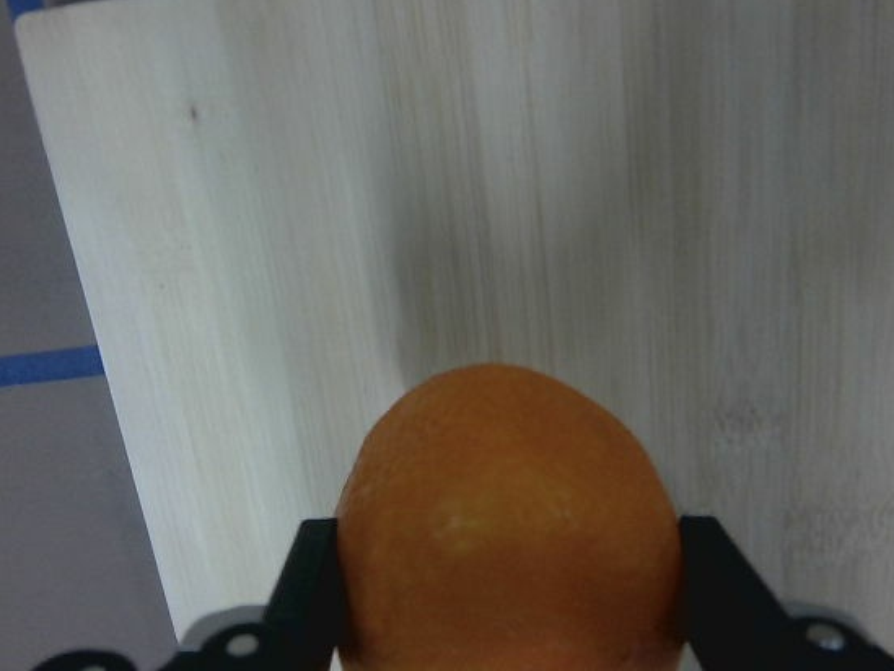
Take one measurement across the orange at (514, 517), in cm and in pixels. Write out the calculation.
True size ~ 6.3 cm
Edge pixels: (337, 517), (674, 517)
Size in the image = 674 - 337 = 337 px
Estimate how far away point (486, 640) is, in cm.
12.4
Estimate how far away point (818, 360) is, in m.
0.195
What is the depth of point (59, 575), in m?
0.255
